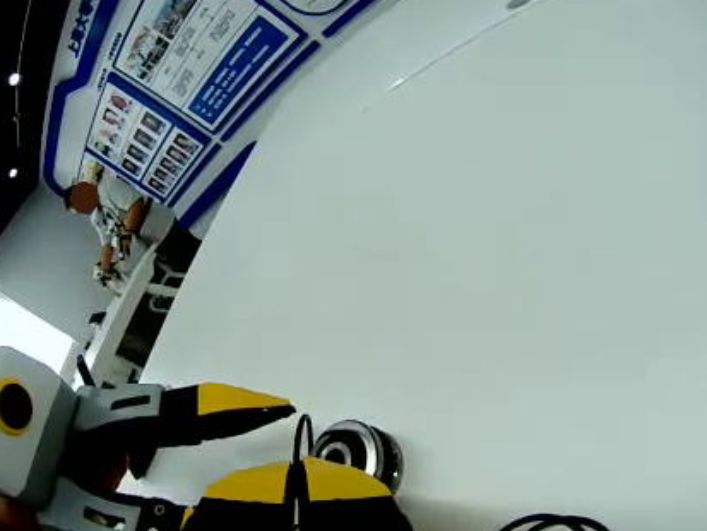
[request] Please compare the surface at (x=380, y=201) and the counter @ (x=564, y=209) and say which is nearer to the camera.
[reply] the counter @ (x=564, y=209)
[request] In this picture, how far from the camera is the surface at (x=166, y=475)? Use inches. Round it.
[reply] 11 in
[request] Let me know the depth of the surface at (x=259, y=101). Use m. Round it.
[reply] 2.32 m
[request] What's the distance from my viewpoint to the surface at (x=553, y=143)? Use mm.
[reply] 177 mm
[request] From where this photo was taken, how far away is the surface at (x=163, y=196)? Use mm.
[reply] 3205 mm
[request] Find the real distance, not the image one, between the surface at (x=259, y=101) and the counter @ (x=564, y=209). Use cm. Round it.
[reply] 255 cm
